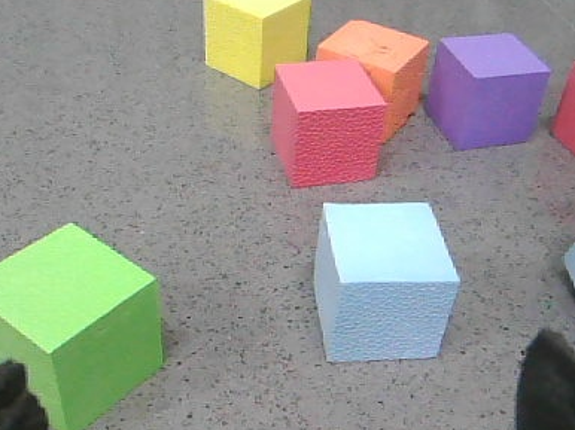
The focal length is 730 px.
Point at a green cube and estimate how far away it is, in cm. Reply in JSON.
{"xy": [66, 308], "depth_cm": 31.5}
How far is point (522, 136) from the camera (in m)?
0.55
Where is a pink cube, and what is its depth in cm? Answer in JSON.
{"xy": [331, 107], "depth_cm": 45.6}
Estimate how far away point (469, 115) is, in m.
0.52
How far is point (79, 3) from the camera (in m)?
0.67
